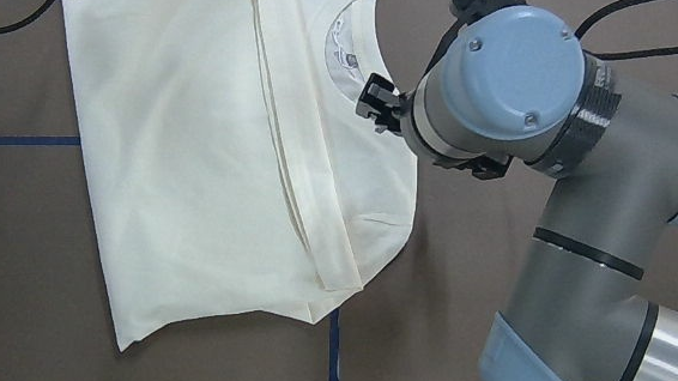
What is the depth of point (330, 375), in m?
0.809
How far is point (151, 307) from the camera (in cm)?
80.4
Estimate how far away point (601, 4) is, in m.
0.969
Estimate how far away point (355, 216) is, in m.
0.863
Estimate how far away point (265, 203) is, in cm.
86.2
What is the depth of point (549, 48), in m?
0.486
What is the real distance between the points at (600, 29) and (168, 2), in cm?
48.9
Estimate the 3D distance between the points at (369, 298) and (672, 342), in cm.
36.7
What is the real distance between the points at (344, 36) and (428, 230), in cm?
24.7
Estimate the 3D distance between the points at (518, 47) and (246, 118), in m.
0.466
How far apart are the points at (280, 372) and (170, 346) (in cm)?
11.1
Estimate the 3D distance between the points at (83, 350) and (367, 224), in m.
0.307
